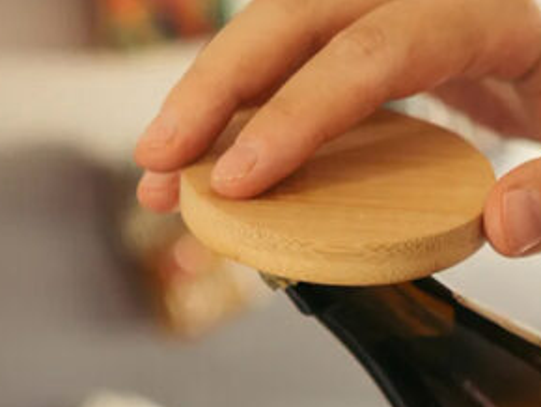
Prompt: What's the z-distance of the round wooden disc from the camera, in m? Round it.
Response: about 0.49 m

Prompt: Give an estimate of the overall length of the round wooden disc. Measure in m. Round it.
Response: about 0.07 m

